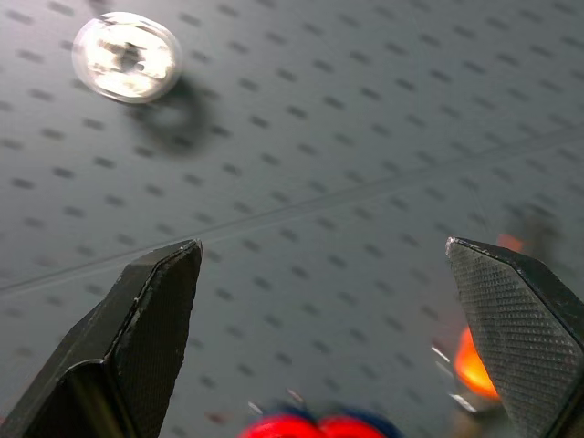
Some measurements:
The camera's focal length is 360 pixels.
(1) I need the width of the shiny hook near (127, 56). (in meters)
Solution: 0.066 m wide.
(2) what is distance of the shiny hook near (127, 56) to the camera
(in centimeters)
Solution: The shiny hook near (127, 56) sits about 21.7 cm away.
